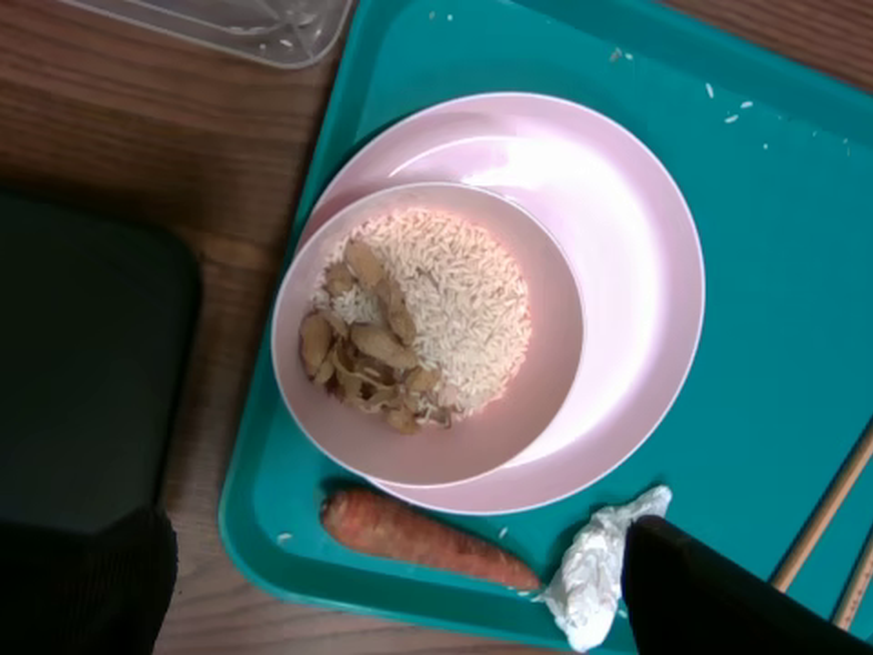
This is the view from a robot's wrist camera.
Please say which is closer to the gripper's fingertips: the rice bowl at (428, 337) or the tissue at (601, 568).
rice bowl

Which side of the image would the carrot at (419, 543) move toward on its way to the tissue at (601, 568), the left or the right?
right

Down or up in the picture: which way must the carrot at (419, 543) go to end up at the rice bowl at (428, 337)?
up

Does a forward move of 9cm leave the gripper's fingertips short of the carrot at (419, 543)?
Yes.

